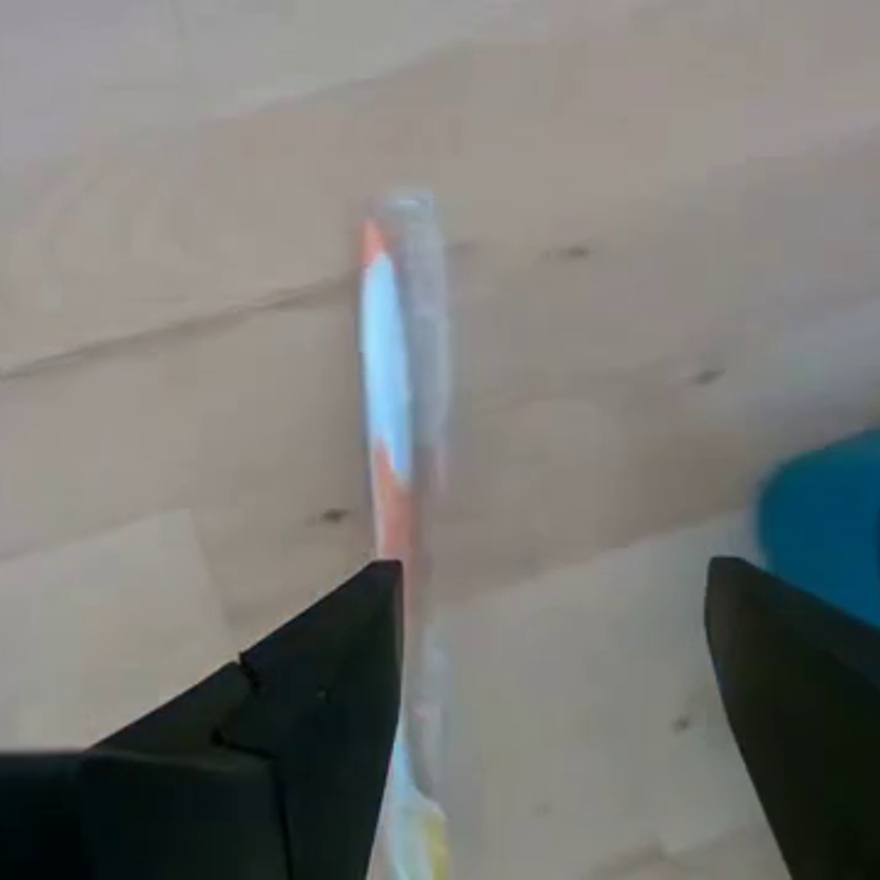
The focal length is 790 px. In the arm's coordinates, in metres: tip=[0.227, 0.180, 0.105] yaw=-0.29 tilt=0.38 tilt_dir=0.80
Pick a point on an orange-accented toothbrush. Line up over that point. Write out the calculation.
Orange-accented toothbrush: pixel (394, 402)
Going straight down, the gripper lands at: (443, 514)
Error right in the picture ≈ -0.014 m
Error up in the picture ≈ 0.031 m
Picture right, in the arm's axes = (cos(yaw), sin(yaw)) = (cos(-0.29), sin(-0.29)) = (0.958, -0.286)
Picture up, in the arm's axes = (-sin(yaw), cos(yaw)) = (0.286, 0.958)
Move = error right * picture right + error up * picture up = -0.014 * (0.958, -0.286) + 0.031 * (0.286, 0.958) = (-0.005, 0.034) m
Goal = tip + move = (0.227, 0.180) + (-0.005, 0.034) = (0.222, 0.214) m
Distance to move = sqrt((-0.005)^2 + 0.034^2) = 0.034 m
Lined up to begin with (within 0.02 m)? 0.034 >= 0.02, so no
